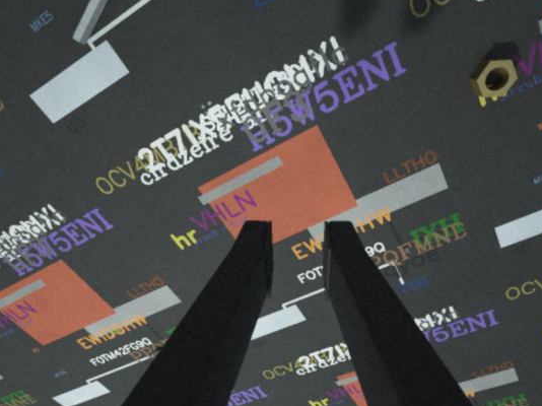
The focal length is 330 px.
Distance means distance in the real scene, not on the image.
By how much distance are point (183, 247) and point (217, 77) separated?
13.0cm

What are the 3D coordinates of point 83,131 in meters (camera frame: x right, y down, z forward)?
(-0.122, -0.047, 0.223)

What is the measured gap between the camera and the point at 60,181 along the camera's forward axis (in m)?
0.24

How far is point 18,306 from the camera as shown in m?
0.30

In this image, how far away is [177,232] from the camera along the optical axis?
9.99 inches

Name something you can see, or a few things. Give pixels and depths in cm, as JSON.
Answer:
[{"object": "nut", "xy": [500, 82], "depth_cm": 18.0}]

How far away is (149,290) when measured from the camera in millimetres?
284

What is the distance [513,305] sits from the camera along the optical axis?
25.9 cm

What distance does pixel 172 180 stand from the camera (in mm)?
233

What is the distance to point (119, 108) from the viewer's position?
0.699 feet

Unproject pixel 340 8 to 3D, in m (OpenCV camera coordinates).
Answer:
(0.038, -0.106, 0.176)

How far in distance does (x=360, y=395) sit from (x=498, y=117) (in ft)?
0.94

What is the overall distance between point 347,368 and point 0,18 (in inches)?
14.42

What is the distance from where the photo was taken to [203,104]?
207mm
